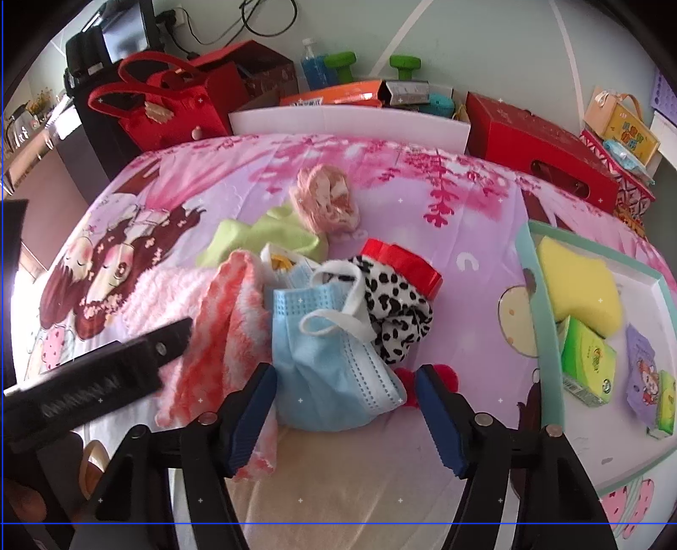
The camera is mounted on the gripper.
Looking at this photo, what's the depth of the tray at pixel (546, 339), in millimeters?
Roughly 140 millimeters.

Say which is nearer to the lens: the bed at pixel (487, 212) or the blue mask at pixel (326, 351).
The blue mask, I think.

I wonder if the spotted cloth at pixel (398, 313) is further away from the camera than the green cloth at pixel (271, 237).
No.

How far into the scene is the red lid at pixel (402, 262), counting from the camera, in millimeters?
140 millimeters.

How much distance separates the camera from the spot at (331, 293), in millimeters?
Roughly 113 millimeters.

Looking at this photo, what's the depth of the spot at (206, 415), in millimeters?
It's roughly 72 millimeters from the lens.

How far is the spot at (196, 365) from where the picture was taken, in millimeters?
Somewhere near 119 millimeters.

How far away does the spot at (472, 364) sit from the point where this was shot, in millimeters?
I'd estimate 153 millimeters.

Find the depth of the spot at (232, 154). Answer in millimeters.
318 millimeters from the camera.

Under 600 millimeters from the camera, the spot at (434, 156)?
Yes.

